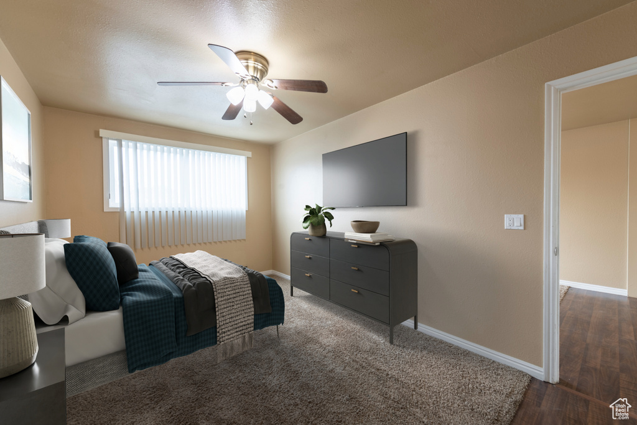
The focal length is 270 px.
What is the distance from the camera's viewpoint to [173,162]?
12.9ft

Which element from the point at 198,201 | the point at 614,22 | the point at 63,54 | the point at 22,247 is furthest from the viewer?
the point at 198,201

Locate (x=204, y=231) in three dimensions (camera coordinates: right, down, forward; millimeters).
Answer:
(-1786, 294, 4223)

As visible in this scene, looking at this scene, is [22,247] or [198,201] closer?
[22,247]

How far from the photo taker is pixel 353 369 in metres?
2.04

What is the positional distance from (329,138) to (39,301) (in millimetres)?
3233

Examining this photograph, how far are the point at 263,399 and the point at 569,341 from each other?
273cm

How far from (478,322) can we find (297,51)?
266 cm

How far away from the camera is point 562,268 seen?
4.39 m

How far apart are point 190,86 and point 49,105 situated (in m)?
1.88

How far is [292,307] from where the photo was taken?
10.8 ft

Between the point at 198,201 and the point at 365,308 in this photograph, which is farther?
the point at 198,201

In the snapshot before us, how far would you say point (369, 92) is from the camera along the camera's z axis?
2.78 m

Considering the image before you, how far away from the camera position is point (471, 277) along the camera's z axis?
2.34 m

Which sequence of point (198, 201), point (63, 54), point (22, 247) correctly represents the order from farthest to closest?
point (198, 201) > point (63, 54) > point (22, 247)

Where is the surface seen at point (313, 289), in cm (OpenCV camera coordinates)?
(-6, 94, 329)

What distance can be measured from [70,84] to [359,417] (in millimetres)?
3693

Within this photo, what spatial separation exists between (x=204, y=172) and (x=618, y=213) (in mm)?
6090

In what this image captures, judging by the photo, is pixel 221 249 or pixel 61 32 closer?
pixel 61 32

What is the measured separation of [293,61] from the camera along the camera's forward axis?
2.18 metres

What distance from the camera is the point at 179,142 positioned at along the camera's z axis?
12.9 ft

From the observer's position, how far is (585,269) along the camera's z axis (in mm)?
4086

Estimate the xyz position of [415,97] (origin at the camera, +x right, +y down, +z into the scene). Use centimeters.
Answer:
(97, -116, 271)
